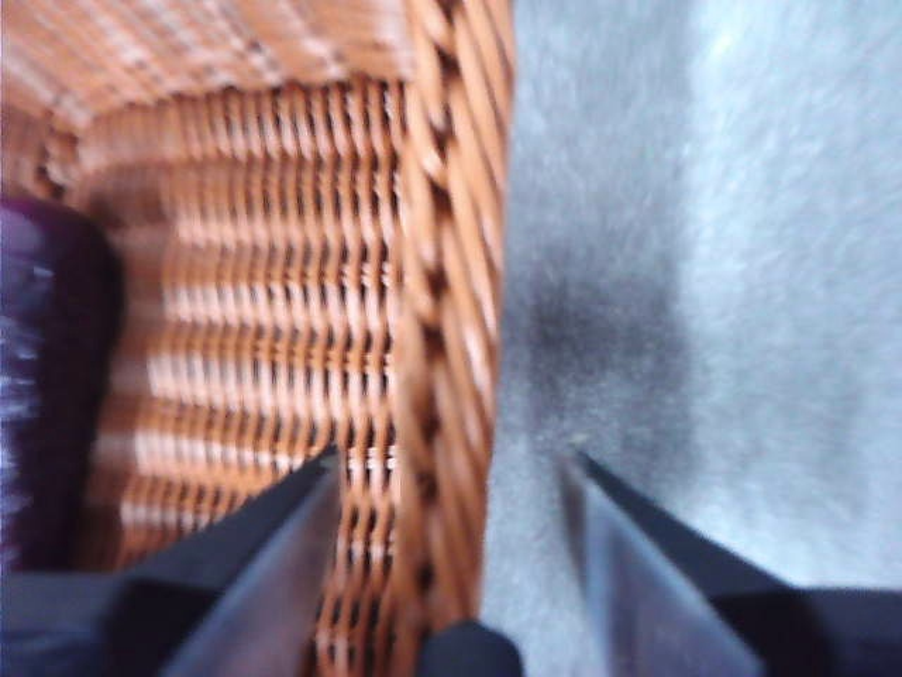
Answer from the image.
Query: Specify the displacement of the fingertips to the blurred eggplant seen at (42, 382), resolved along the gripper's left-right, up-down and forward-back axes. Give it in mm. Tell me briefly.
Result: 98 mm left, 9 mm up and 20 mm forward in the hand's frame.
